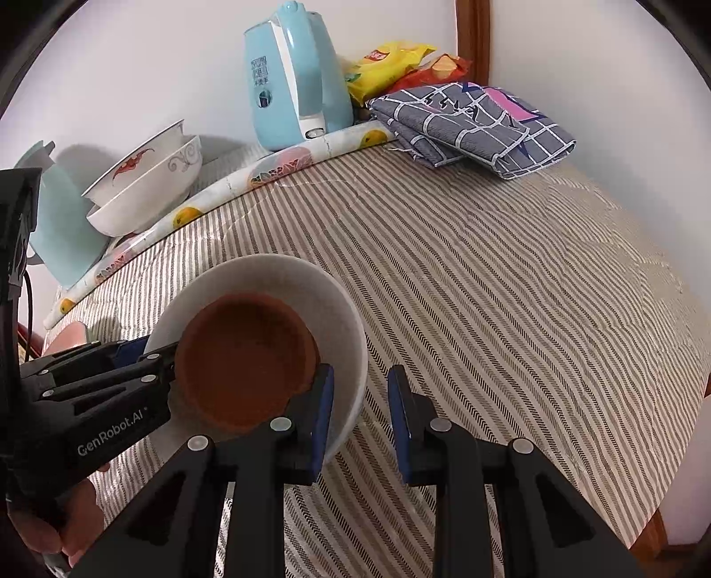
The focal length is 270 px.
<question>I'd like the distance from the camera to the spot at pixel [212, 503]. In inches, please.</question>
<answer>approx. 2.0 inches</answer>
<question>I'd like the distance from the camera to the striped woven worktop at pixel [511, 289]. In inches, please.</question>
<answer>approx. 7.2 inches</answer>
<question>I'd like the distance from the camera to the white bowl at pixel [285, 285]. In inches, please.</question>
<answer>approx. 5.6 inches</answer>
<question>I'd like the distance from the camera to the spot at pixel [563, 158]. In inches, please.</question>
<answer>approx. 11.8 inches</answer>
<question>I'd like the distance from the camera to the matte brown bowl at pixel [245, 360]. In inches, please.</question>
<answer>approx. 5.0 inches</answer>
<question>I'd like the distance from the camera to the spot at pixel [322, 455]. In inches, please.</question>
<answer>approx. 2.9 inches</answer>
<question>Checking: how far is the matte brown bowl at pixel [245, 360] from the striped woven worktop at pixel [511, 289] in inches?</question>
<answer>approx. 7.3 inches</answer>
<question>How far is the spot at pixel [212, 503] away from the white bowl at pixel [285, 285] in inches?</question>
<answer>approx. 4.4 inches</answer>
